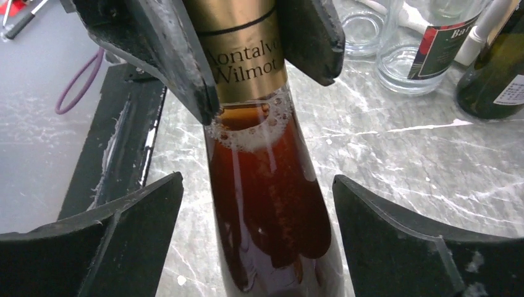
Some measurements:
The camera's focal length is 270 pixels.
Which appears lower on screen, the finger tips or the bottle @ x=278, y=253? the bottle @ x=278, y=253
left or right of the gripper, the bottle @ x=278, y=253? right
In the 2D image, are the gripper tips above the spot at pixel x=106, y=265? yes
